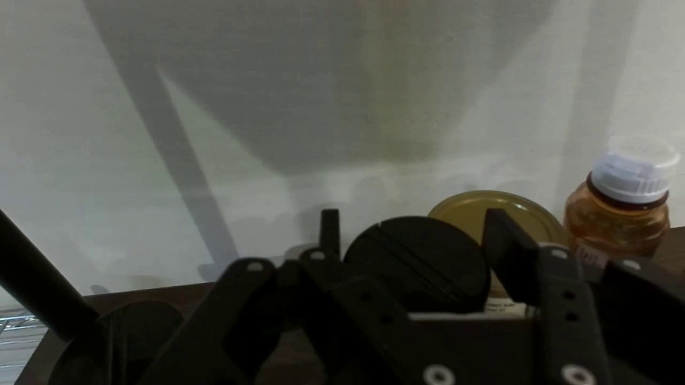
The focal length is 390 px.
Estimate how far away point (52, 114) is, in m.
0.362
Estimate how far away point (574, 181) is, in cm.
42.1
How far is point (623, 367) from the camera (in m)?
0.082
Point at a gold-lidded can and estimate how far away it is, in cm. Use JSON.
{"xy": [460, 210], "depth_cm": 22.3}
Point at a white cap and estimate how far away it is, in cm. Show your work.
Location: (633, 171)
Edge pixels: (623, 201), (645, 135)
Size in pixels = √((645 − 623)² + (201 − 135)²) = 70 px
True size ≈ 3.1 cm
Distance from the camera = focal length × true size / size in pixels = 390 × 3.1 / 70 = 17.3 cm
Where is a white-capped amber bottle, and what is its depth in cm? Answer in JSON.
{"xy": [617, 223], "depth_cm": 18.6}
